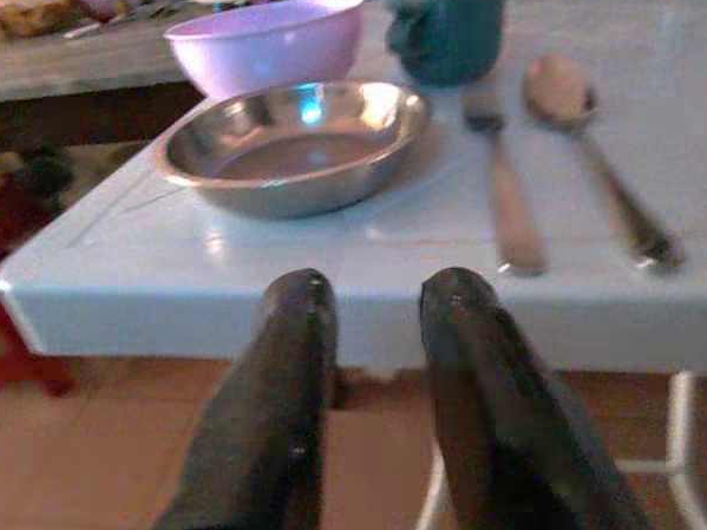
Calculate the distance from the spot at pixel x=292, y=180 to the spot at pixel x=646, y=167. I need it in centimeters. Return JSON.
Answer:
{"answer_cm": 16.0}
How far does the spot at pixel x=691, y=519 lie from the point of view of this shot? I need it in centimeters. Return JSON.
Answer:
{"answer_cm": 63.2}
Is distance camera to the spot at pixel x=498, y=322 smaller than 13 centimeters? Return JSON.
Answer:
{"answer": true}
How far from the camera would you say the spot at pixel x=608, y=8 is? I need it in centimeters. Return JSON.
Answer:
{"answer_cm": 47.0}
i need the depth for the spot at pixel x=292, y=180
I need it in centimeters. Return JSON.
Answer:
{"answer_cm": 19.1}
